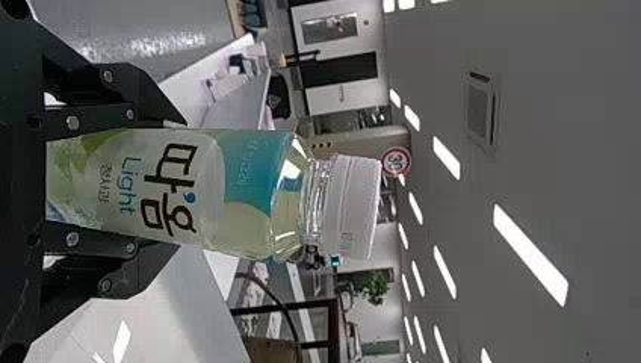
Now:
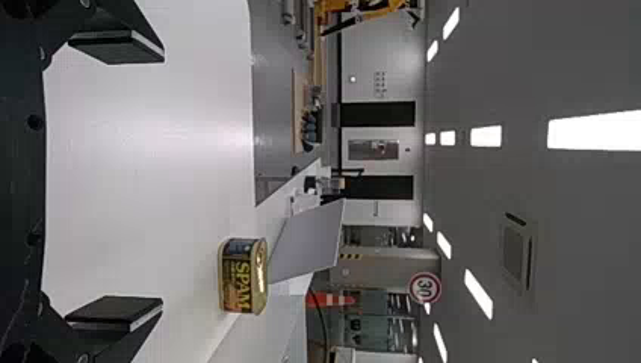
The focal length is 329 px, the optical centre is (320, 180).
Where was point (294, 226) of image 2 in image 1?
[217, 111]
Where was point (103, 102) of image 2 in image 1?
out of view
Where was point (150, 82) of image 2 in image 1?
out of view
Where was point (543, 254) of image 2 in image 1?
[506, 108]
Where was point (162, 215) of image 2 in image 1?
out of view
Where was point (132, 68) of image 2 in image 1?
out of view
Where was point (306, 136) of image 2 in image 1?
[246, 21]
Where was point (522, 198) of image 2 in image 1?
[485, 53]
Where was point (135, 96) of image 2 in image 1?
out of view
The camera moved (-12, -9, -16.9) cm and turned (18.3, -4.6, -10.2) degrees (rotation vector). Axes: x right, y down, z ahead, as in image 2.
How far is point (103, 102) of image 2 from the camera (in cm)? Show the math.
Match in image 1: out of view, so can't triangulate
Depth ≈ 24.2 cm
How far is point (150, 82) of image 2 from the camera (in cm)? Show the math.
Match in image 1: out of view, so can't triangulate
Depth ≈ 29.7 cm
